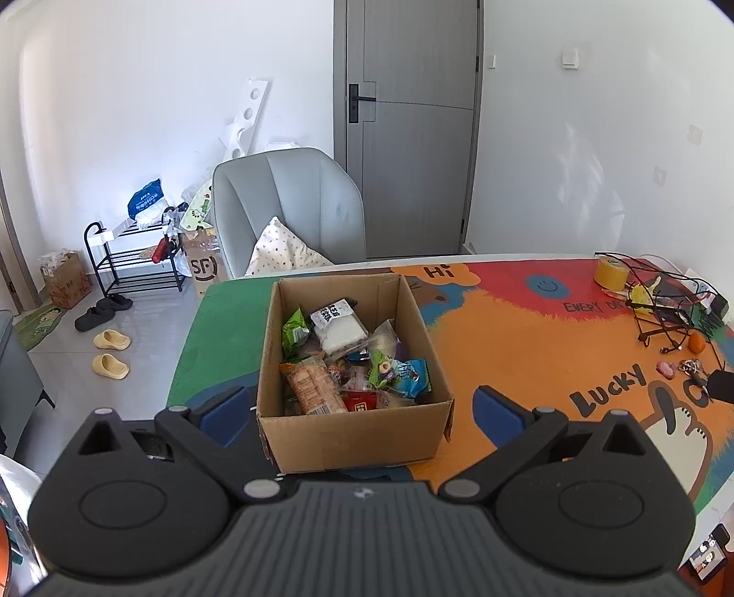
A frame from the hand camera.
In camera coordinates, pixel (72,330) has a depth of 150.2 cm.
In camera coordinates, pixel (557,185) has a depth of 117.3 cm.
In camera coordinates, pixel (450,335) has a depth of 46.1 cm.
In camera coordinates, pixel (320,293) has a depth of 39.8 cm.
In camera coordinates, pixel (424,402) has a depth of 30.4 cm.
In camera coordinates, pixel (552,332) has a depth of 46.6 cm.
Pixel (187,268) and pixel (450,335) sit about 177.5 cm from each other.
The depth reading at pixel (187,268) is 179.9 cm.
